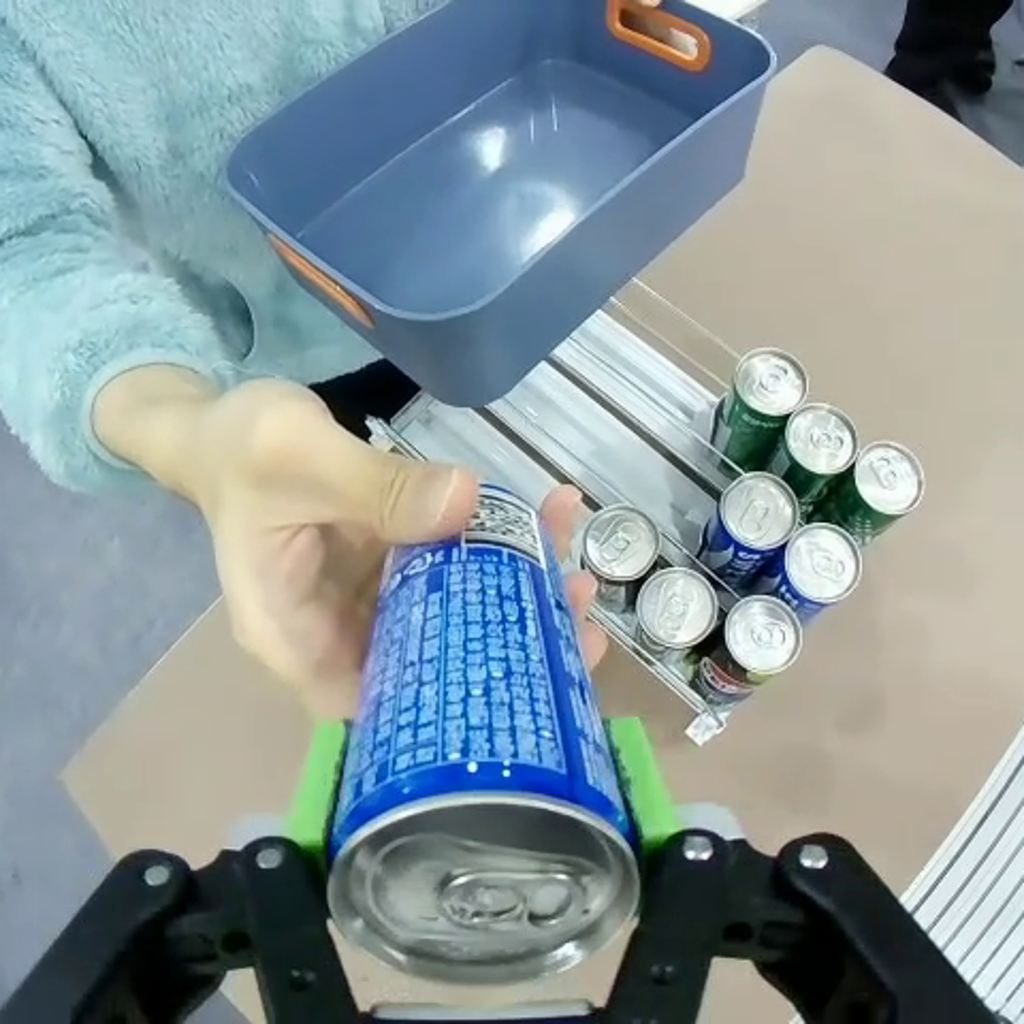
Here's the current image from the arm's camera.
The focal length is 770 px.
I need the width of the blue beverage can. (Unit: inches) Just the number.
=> 1.6
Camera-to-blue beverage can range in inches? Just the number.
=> 4.8
